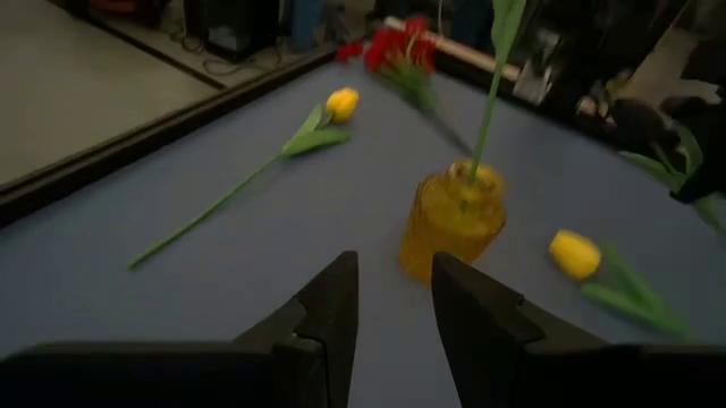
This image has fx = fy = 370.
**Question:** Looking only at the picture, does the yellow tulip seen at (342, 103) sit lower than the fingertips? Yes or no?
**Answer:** No

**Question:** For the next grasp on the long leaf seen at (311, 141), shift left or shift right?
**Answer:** Left

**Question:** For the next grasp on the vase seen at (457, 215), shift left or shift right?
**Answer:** Right

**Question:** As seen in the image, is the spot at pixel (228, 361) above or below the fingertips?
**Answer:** Below

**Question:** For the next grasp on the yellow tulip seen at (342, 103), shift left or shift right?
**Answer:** Left

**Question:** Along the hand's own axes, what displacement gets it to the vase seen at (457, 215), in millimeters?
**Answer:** 59 mm to the right / 45 mm down / 163 mm forward

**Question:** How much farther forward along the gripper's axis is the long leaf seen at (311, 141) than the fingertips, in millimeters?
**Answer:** 324 mm

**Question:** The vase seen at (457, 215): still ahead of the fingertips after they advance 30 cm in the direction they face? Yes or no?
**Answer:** No

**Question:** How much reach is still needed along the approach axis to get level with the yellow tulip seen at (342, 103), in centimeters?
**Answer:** 38.5 cm

